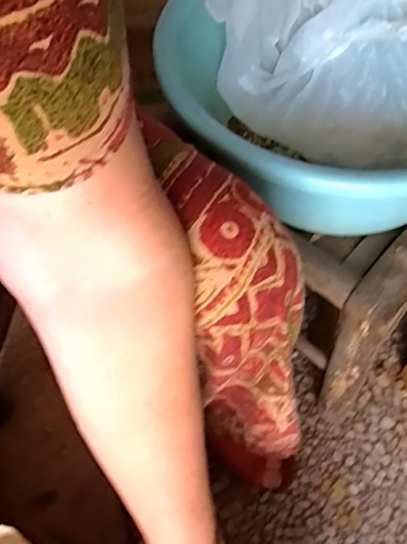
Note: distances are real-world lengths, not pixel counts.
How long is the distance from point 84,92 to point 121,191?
5.0 centimetres

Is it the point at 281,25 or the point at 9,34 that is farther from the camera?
the point at 281,25

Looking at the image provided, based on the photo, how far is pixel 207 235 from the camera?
280mm

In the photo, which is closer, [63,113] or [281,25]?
[63,113]

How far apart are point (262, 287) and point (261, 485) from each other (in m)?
0.423

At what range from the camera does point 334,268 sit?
0.478 meters

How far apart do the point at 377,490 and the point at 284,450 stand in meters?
0.207

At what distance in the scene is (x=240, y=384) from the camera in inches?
17.82

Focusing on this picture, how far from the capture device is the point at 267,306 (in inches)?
11.73

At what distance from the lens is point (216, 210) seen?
0.939ft

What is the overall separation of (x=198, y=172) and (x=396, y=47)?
0.301 metres

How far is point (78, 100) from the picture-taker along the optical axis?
0.638 ft

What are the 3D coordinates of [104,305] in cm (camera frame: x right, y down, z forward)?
(-4.6, 1.7, 24.8)

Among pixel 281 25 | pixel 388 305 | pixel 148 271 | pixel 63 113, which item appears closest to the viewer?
pixel 63 113

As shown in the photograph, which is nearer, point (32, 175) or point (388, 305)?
point (32, 175)

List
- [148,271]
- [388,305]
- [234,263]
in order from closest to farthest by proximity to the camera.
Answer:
[148,271] → [234,263] → [388,305]

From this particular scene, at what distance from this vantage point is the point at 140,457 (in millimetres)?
291

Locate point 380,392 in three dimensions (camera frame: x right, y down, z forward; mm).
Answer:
(271, 183, 703)

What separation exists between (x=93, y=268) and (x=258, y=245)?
0.097m

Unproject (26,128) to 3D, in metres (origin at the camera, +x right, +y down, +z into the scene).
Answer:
(-0.065, -0.054, 0.192)

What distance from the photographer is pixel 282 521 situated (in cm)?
61.4

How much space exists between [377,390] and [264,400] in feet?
1.187

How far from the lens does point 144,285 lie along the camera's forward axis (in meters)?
0.248
